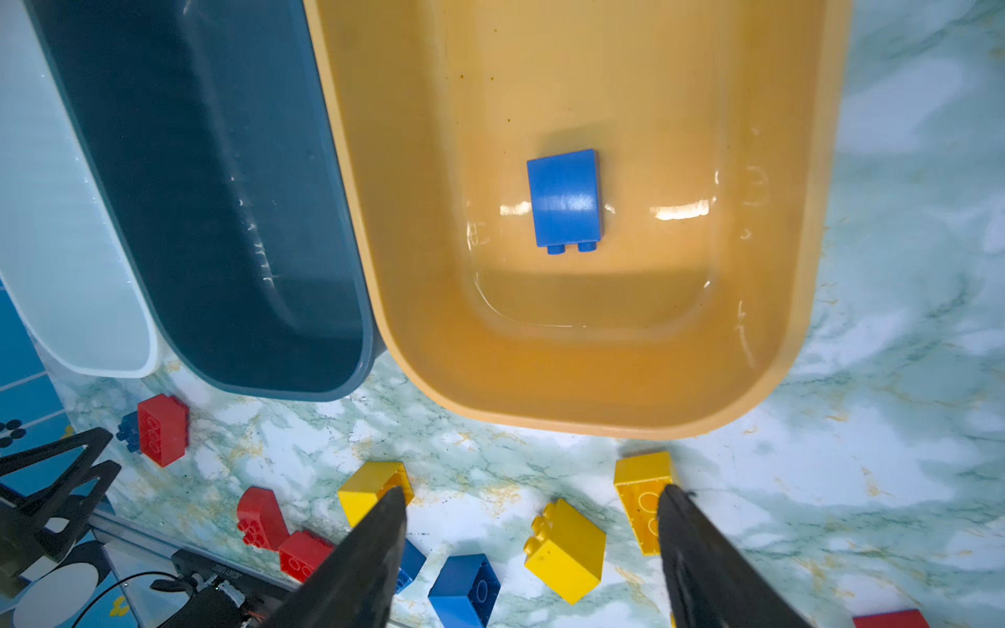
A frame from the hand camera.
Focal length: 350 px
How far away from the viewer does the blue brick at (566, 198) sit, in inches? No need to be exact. Somewhere near 6 in.
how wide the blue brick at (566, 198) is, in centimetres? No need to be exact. About 3 cm.
